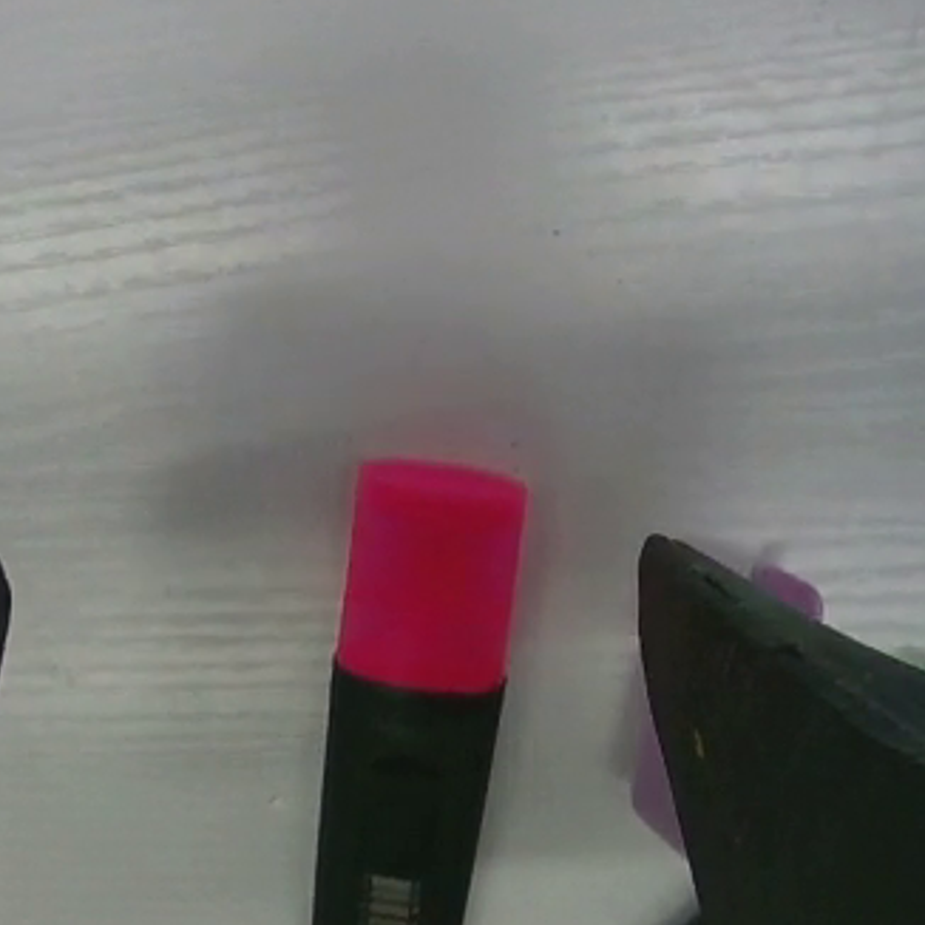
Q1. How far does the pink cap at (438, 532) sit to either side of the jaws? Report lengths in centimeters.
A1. Around 1.7 cm to the right.

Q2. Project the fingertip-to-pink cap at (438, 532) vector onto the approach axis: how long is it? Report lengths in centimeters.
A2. Around 1.5 cm forward.

